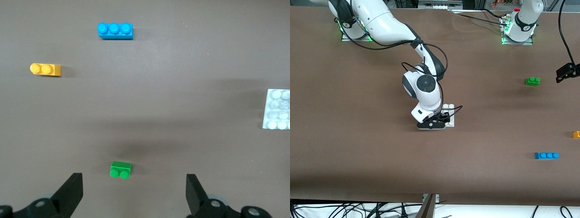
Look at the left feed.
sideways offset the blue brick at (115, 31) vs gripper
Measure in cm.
7.2 cm to the left.
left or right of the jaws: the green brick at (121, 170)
From what I can see, left.
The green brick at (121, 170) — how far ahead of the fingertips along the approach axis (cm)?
36.2 cm.
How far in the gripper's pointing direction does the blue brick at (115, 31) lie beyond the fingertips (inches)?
Approx. 12.8 in.
